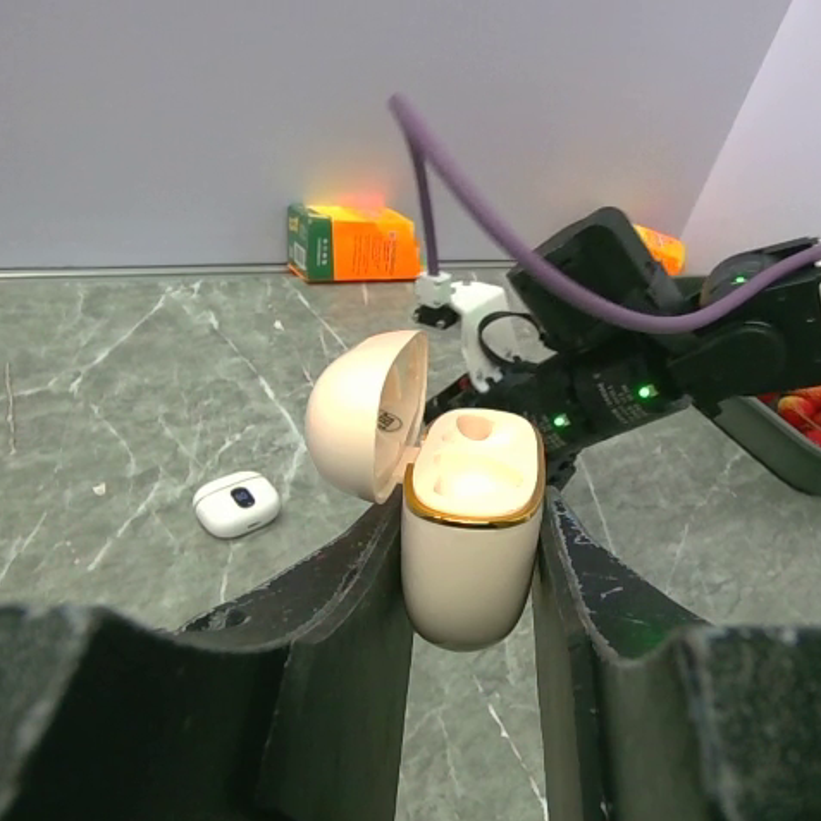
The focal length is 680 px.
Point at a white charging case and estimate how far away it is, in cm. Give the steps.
Pixel: (240, 503)
Edge pixels: (198, 517), (276, 491)
Span in pixels = sqrt((276 - 198)^2 + (517 - 491)^2) = 82 px
Real span: about 5.3 cm
Distance = focal length * real span / span in pixels = 680 * 5.3 / 82 = 44.0 cm
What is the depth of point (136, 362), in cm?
56.6
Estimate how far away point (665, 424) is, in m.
0.72
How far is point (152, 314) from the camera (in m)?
0.62
